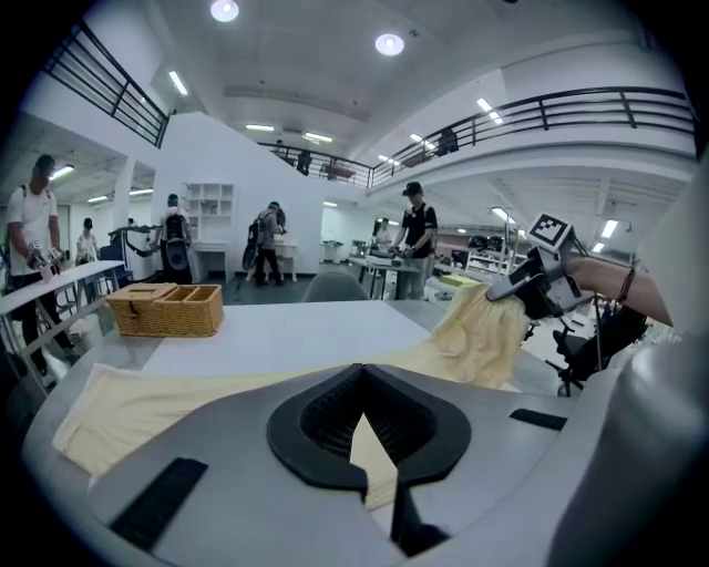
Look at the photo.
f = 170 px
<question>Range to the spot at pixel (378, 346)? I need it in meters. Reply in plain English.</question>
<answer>It's roughly 0.41 metres from the lens.</answer>
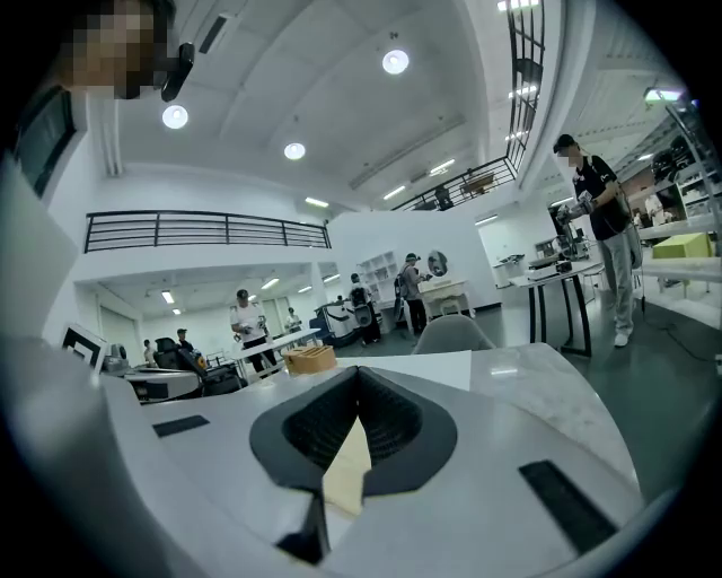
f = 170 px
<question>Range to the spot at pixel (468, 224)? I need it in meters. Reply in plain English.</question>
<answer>It's roughly 3.18 metres from the lens.</answer>
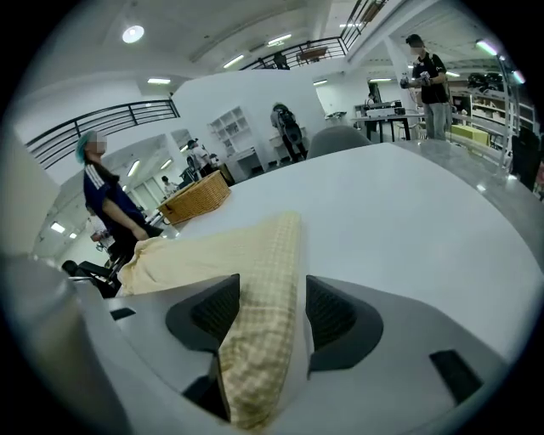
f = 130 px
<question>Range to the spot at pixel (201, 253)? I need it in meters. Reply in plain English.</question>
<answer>It's roughly 0.21 metres from the lens.</answer>
